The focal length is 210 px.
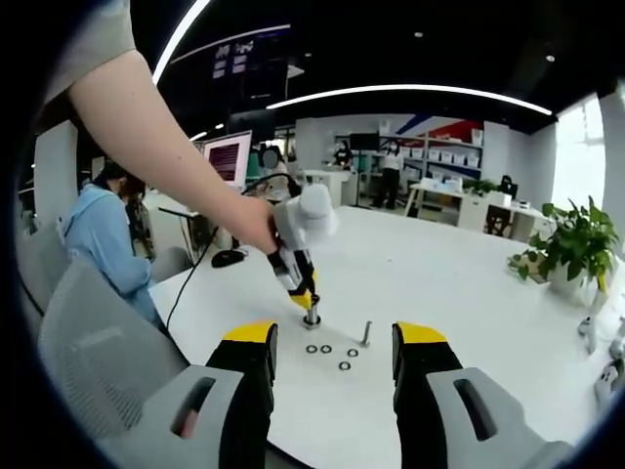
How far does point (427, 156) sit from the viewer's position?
14.696 feet

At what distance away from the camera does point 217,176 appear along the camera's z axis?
0.211m

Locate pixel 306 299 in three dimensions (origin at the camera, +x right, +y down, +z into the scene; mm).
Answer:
(-35, 103, 310)

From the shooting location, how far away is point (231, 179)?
74.0cm

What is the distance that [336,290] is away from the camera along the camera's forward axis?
49.2 cm

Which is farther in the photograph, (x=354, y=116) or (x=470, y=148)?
(x=354, y=116)

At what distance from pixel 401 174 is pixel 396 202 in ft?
2.824

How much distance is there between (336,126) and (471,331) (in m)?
6.360

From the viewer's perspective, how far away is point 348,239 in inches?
31.52

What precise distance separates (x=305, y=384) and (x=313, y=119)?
270.15 inches

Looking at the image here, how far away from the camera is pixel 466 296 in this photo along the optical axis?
43.9 cm

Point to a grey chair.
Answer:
(88, 361)

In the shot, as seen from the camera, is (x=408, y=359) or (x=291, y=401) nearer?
(x=408, y=359)

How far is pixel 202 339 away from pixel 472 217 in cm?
307.7

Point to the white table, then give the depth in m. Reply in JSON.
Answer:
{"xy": [469, 294], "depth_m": 0.447}

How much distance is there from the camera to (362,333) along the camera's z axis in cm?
35.6

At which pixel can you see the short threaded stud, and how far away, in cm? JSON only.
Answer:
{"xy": [312, 319], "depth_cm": 36.5}

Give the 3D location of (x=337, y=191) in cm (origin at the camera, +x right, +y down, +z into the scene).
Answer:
(16.8, -77.4, 379.3)

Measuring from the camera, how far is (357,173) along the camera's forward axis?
13.070 feet

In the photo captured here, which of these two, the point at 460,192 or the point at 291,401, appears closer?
the point at 291,401
